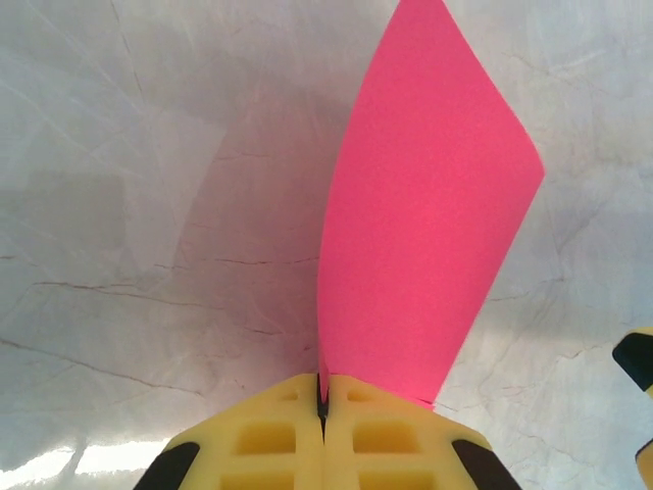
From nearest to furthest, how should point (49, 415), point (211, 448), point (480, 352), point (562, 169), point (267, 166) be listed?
1. point (211, 448)
2. point (49, 415)
3. point (267, 166)
4. point (480, 352)
5. point (562, 169)

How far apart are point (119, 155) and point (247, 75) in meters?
0.05

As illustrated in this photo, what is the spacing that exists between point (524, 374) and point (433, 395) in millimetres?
79

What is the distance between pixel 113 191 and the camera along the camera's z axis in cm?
10.7

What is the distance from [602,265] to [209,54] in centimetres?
26.8

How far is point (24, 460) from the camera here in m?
0.10

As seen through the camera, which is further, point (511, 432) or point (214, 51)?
point (511, 432)

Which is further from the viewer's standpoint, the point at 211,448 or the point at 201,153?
the point at 201,153

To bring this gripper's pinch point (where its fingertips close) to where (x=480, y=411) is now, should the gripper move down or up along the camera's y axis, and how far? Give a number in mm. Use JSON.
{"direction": "down", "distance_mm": 48}

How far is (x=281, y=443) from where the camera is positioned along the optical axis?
71mm

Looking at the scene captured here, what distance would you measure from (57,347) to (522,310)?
0.21 meters

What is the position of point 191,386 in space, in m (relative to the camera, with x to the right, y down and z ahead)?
(-0.040, 0.043, 0.122)

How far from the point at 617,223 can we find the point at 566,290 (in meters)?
0.07

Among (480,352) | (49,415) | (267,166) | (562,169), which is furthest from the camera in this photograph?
(562,169)

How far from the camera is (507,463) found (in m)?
0.22

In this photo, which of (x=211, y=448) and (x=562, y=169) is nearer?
(x=211, y=448)

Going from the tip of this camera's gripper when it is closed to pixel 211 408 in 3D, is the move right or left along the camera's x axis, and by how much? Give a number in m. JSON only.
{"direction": "left", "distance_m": 0.035}

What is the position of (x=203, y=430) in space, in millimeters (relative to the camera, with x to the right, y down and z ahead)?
(-19, 30, 66)

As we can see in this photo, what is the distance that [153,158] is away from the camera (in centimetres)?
11.2

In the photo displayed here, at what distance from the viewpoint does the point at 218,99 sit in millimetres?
121

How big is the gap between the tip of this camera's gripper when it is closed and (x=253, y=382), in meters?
0.05

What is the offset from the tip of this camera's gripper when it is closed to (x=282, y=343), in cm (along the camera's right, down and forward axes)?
(-1.4, -0.2, 4.5)

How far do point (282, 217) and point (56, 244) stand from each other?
6.4 cm

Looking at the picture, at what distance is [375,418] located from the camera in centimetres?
7.0

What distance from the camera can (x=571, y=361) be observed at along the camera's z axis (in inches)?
9.69

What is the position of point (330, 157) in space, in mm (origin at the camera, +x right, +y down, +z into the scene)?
(3, -32, 143)

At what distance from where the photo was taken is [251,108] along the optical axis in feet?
0.41
